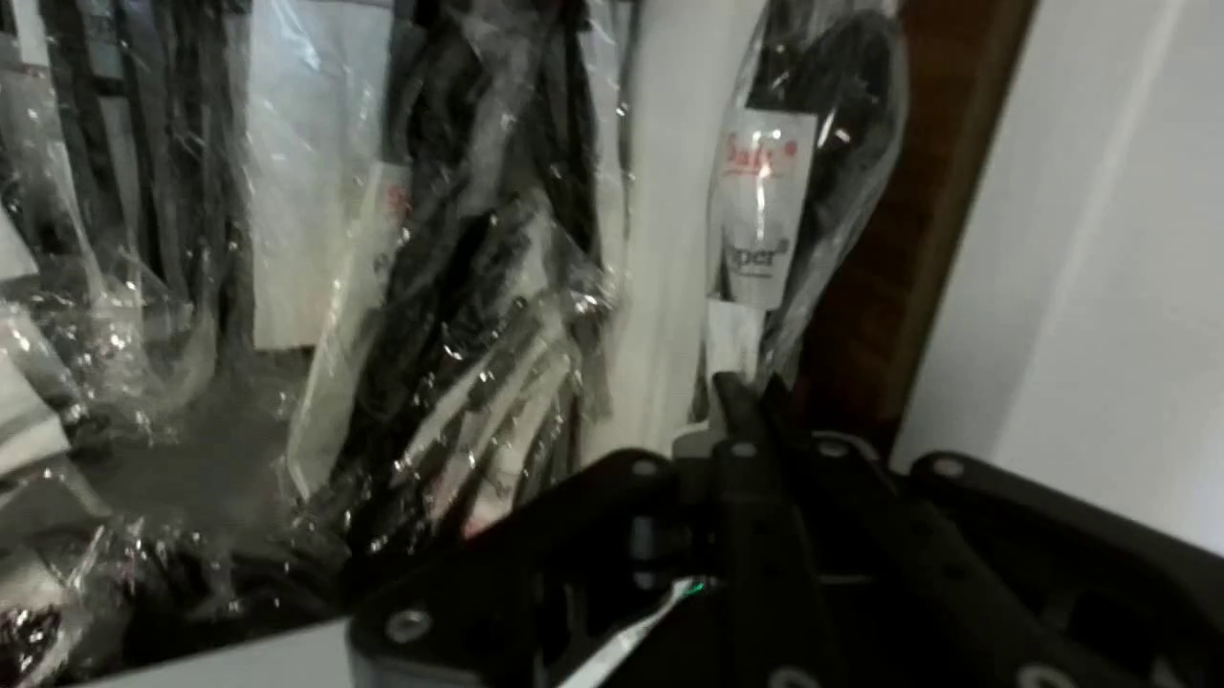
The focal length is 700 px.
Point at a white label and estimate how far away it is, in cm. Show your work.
Pixel: (767, 146)
Endpoints: (740, 302), (772, 112)
Span in the image = sqrt((772 - 740)**2 + (302 - 112)**2) = 193 px
Physical span ~ 4.1 cm
Distance = focal length * physical span / span in the image = 700 * 4.1 / 193 = 14.9 cm
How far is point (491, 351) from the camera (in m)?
0.241
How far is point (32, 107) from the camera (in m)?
0.174
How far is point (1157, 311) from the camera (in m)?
0.198
